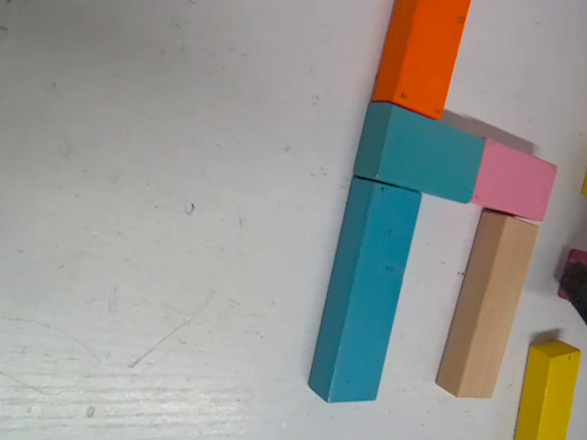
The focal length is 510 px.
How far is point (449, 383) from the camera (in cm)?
26.3
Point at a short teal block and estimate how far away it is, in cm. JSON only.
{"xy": [379, 222], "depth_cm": 21.4}
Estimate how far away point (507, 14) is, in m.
0.245
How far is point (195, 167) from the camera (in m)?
0.184
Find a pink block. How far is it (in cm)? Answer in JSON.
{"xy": [517, 177], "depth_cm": 25.0}
